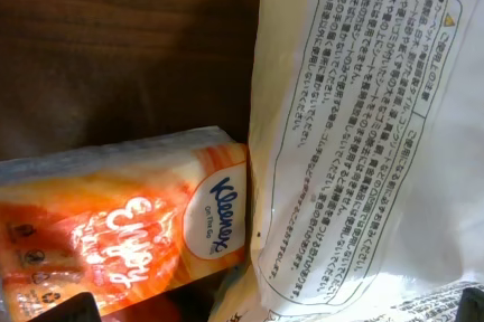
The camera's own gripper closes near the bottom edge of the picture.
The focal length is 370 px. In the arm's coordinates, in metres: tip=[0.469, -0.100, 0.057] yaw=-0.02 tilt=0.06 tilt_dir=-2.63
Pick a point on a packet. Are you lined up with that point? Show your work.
Packet: pixel (114, 218)
Spot straight below the gripper: (277, 307)
Offset right in the picture ≈ -0.046 m
Offset up in the picture ≈ 0.017 m
Picture right, in the arm's axes = (cos(yaw), sin(yaw)) = (cos(-0.02), sin(-0.02)) = (1.000, -0.020)
Picture up, in the arm's axes = (-sin(yaw), cos(yaw)) = (0.020, 1.000)
Move = offset right * picture right + offset up * picture up = -0.046 * (1.000, -0.020) + 0.017 * (0.020, 1.000) = (-0.046, 0.018) m
New position = tip + move = (0.469, -0.100) + (-0.046, 0.018) = (0.423, -0.082) m
Distance to move = sqrt((-0.046)^2 + 0.018^2) = 0.049 m
Lined up (within 0.02 m)? 0.049 >= 0.02, so no
